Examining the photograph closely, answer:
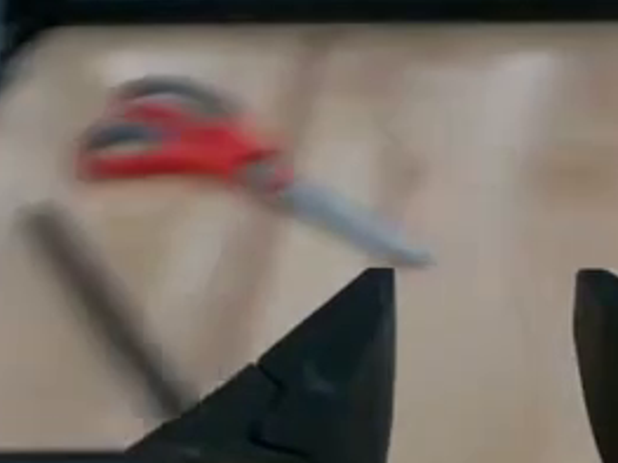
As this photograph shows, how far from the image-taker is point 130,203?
347 mm

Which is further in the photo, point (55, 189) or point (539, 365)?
point (55, 189)

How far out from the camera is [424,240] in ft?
1.004

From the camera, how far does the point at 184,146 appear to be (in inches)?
14.15

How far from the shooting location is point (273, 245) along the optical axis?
1.031 feet

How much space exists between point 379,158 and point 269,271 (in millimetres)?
82

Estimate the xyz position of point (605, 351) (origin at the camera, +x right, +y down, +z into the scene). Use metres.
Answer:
(0.036, 0.014, 0.089)

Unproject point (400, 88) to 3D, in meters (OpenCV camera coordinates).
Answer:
(0.049, -0.075, 0.394)

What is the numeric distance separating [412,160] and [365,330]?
0.270 m

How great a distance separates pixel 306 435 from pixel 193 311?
0.768 ft

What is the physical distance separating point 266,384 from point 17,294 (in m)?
0.262

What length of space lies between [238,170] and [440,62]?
139mm

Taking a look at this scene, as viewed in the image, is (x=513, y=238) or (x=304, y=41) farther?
(x=304, y=41)

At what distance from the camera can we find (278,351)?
3.15 inches

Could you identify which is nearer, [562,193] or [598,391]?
[598,391]

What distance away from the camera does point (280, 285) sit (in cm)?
29.8

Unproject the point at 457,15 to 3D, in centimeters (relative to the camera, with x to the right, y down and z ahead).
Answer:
(8.9, -12.9, 44.0)

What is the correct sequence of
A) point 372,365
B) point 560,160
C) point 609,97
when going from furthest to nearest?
point 609,97, point 560,160, point 372,365

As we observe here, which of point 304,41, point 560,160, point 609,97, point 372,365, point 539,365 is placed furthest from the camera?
point 304,41

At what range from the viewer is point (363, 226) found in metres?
0.313

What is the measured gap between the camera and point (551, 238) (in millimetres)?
298

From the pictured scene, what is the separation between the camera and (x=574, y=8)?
0.426 metres

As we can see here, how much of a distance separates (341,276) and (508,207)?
0.078m
